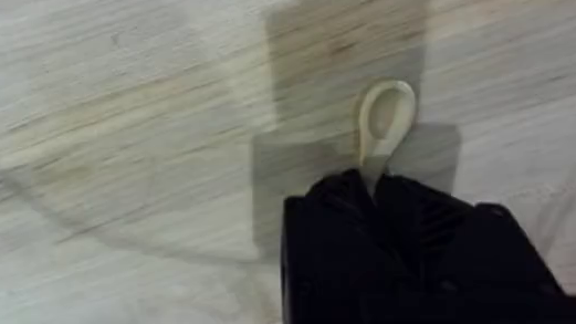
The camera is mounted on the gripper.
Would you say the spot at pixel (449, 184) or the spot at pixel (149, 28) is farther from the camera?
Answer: the spot at pixel (449, 184)
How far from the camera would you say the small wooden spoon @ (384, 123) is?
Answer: approximately 19.7 cm
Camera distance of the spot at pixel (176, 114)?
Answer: approximately 18.9 cm
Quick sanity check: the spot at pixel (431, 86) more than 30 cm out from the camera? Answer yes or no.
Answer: no
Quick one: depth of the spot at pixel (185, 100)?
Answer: approximately 18.6 cm
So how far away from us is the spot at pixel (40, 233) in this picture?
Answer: approximately 20.8 cm
